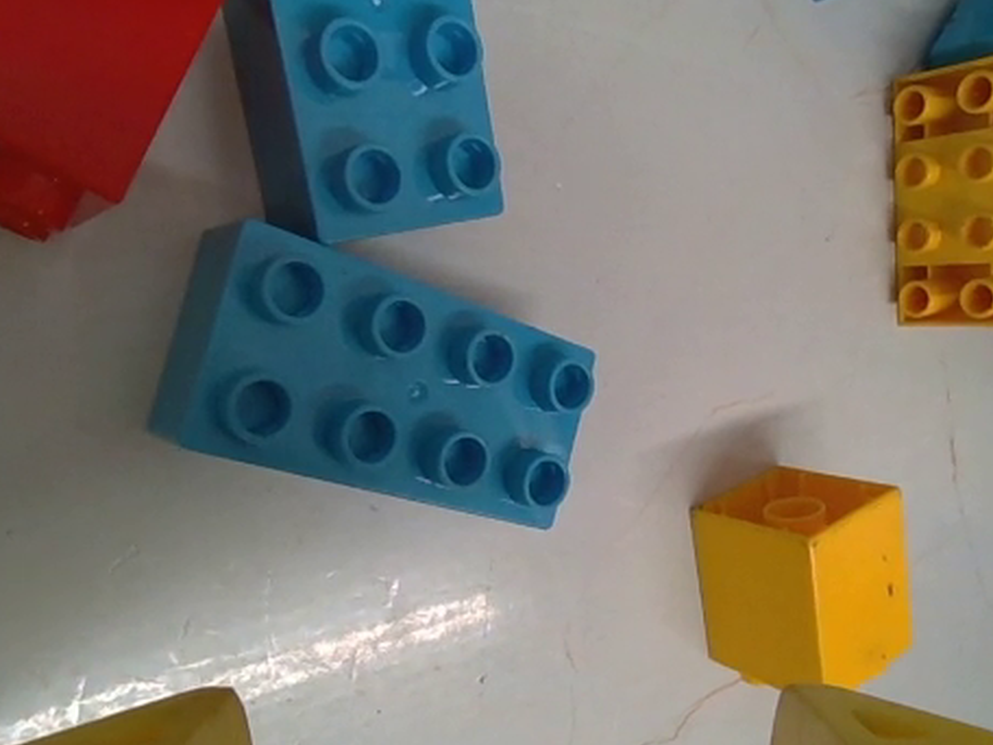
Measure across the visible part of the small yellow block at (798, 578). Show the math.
Actual size: about 4.3 cm
Opposite edges: (703, 586), (907, 571)
Size in the image = sqrt((907 - 703)^2 + (586 - 571)^2) = 205 px
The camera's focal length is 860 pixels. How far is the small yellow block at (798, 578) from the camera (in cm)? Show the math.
Depth = focal length * actual size / size in the image = 860 * 4.3 / 205 = 18.0 cm
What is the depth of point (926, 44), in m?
0.223
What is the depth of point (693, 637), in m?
0.195
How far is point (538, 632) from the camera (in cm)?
16.9
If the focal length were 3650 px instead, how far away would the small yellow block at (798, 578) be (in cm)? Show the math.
Depth = focal length * actual size / size in the image = 3650 * 4.3 / 205 = 76.6 cm
